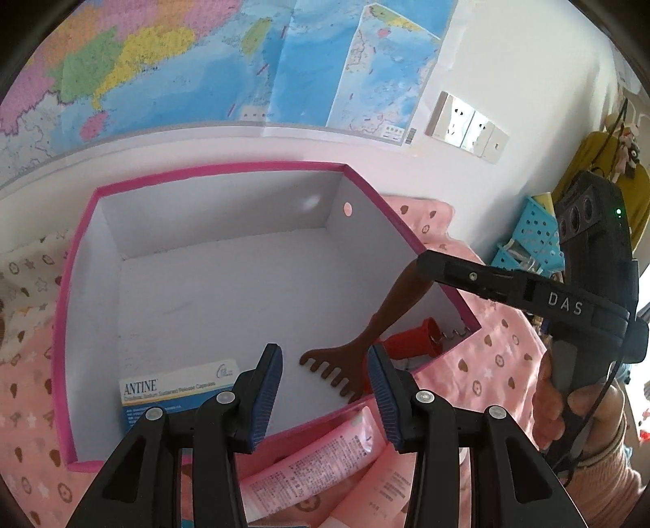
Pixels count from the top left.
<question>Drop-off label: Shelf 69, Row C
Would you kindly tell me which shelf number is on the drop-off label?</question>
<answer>Shelf 69.</answer>
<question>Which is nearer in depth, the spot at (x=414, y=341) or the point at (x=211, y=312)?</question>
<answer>spot at (x=414, y=341)</answer>
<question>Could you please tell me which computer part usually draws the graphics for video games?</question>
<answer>The graphics card, or GPU.</answer>
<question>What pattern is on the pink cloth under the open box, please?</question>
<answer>Small hearts, stars and round motifs.</answer>
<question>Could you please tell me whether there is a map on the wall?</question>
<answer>Yes, there is a colourful map on the wall.</answer>
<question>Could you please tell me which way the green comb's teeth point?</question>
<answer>The comb is brown; its teeth point towards the lower left.</answer>
